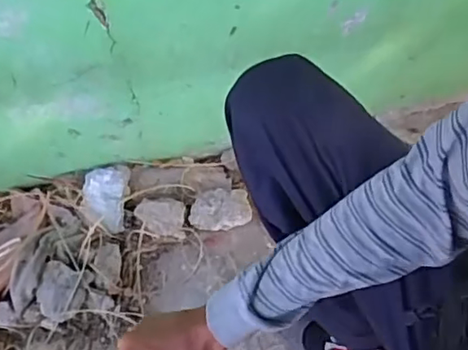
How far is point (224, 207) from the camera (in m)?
0.972
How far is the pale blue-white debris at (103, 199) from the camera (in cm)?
99.5
